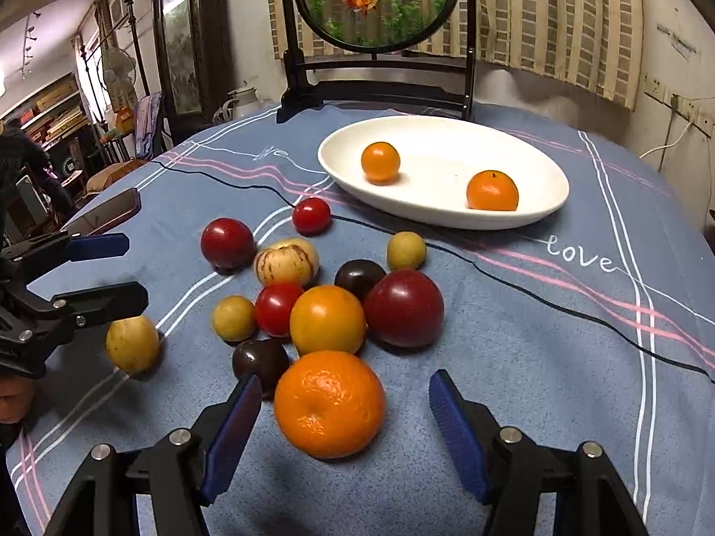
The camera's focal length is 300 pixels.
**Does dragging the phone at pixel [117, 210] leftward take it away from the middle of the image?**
Yes.

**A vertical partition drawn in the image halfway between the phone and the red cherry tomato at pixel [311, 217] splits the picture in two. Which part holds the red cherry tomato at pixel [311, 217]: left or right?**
Right.

